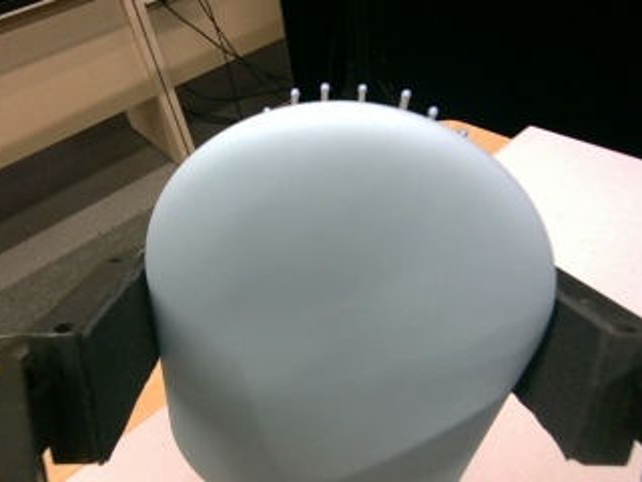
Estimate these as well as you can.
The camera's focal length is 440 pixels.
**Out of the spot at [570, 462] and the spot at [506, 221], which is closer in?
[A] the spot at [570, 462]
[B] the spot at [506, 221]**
B

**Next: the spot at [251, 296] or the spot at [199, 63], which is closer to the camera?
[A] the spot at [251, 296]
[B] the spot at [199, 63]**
A

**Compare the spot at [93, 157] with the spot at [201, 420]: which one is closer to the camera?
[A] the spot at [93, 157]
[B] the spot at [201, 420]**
B

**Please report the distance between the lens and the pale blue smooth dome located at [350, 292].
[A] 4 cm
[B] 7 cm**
B

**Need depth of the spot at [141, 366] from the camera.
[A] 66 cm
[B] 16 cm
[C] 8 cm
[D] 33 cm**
C

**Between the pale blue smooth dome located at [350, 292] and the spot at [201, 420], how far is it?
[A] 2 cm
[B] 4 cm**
B

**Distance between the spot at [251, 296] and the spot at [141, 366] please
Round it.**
3 cm.

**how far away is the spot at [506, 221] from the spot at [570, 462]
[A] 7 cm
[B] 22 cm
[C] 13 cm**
B

